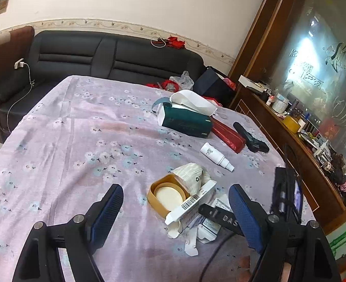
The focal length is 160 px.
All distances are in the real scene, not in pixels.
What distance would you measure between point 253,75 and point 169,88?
74.2 cm

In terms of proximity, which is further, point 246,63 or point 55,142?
point 246,63

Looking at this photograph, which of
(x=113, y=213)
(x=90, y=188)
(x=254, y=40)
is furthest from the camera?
(x=254, y=40)

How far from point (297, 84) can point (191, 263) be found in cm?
118.0

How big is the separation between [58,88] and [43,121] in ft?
0.631

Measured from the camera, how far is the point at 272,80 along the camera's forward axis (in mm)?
1028

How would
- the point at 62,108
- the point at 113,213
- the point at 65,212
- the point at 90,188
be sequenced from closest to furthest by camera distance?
the point at 113,213 → the point at 65,212 → the point at 90,188 → the point at 62,108

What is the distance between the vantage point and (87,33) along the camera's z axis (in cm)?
103.7

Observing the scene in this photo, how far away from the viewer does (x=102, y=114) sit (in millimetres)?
385

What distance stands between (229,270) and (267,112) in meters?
0.933

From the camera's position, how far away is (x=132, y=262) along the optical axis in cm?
16.6

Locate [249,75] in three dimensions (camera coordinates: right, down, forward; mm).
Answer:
(648, -566, 1146)

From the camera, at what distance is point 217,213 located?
0.197m

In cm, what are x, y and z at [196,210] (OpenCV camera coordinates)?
(3.7, 10.8, 22.8)

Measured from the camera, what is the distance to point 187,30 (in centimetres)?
130.5

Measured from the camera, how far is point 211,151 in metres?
0.386

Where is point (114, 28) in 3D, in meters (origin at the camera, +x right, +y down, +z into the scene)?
(-0.584, -1.109, 1.179)

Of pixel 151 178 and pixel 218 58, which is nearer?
pixel 151 178

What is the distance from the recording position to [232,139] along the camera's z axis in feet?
1.596

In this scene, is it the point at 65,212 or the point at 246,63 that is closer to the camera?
the point at 65,212

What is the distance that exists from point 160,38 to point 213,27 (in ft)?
1.868

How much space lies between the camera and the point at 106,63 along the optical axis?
1.149 meters

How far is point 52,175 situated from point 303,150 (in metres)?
0.927
